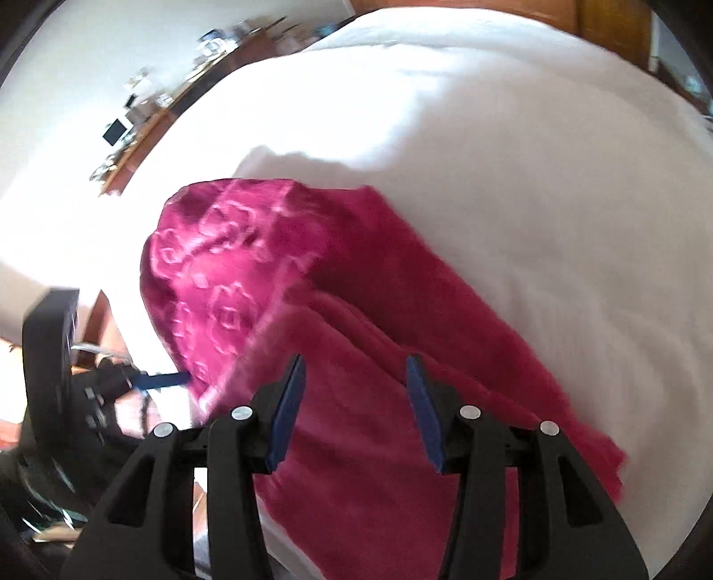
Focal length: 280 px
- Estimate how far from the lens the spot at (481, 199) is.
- 20.8 centimetres
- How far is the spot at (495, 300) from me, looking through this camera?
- 18.6 centimetres
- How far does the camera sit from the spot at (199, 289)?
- 26.8 centimetres
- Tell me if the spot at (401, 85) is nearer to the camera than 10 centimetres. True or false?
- false
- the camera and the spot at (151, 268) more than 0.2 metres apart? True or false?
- true
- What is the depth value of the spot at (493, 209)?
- 20.2 centimetres
